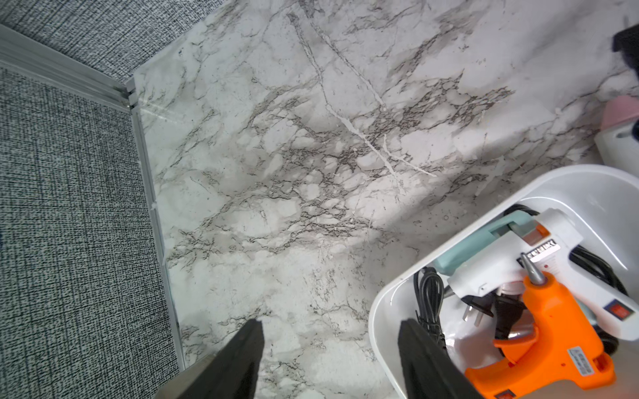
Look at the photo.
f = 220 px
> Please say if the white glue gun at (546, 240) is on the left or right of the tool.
right
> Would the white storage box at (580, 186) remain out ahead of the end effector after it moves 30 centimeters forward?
no
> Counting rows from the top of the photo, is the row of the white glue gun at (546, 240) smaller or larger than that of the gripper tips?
smaller
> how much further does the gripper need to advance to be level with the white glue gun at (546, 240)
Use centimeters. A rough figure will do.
8
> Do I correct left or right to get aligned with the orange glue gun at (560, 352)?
right
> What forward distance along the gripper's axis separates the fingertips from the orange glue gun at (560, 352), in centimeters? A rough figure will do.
4
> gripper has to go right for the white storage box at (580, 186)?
yes
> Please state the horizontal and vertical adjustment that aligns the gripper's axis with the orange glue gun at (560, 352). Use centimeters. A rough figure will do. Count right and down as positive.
(18, 9)
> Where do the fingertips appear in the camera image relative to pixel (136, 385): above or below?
above
